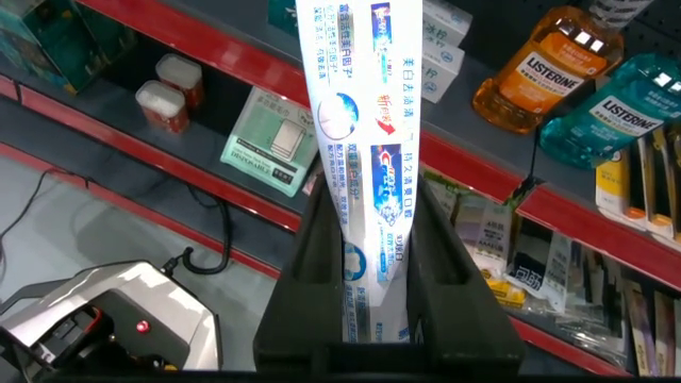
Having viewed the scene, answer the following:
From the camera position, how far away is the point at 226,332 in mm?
1102

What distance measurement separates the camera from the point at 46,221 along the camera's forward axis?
1.107 metres

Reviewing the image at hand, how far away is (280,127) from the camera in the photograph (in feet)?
2.382

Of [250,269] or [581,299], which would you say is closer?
[581,299]

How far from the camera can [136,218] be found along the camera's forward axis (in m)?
1.138

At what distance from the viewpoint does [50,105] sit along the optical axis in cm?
76.4

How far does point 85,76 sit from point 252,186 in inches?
16.83

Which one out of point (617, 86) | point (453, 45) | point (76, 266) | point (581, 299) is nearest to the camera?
point (617, 86)

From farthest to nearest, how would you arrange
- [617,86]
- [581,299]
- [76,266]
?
[76,266] → [581,299] → [617,86]

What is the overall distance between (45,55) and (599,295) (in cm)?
123.6

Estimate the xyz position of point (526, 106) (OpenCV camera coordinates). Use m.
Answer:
(0.205, -0.093, 0.365)

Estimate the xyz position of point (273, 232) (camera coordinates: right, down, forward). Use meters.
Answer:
(-0.195, 0.126, 1.131)

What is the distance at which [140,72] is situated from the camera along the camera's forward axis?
81.0 cm

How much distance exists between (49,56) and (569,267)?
44.44 inches

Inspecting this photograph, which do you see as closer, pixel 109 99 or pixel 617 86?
pixel 617 86

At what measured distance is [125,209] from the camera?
3.728 feet

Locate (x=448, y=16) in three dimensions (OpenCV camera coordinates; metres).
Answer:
(0.128, -0.198, 0.384)

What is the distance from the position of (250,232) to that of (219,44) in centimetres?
81.5

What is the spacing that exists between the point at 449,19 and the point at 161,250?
106.9 cm

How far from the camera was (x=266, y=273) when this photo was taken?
1143mm

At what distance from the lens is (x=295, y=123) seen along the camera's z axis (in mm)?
724

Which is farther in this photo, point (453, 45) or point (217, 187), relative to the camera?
point (217, 187)

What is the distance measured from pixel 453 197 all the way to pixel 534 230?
184 millimetres
